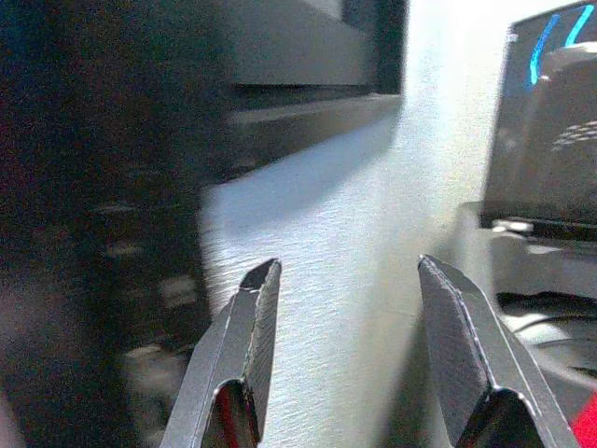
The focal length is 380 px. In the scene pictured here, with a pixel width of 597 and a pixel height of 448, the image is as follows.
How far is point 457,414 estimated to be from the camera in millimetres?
75

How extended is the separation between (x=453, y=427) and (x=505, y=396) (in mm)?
17

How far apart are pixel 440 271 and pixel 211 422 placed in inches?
2.54

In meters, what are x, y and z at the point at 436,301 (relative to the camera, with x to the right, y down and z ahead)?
(0.034, 0.019, 0.095)

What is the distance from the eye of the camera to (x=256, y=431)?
0.254ft

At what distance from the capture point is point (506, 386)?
0.213 ft

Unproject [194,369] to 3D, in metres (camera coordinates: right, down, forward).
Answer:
(-0.021, 0.029, 0.075)

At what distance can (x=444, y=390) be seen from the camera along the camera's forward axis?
0.274 ft

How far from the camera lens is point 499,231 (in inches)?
20.36

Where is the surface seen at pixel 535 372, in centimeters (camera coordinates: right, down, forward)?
(4.2, 2.7, 6.9)

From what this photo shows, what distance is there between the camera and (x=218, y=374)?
69mm

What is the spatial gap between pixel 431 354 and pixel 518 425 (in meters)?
0.035

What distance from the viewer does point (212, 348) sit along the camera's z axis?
0.253ft

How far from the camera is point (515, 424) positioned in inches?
2.51

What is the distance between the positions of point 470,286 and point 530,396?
1.20 inches

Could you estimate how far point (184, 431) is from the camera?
2.48 inches
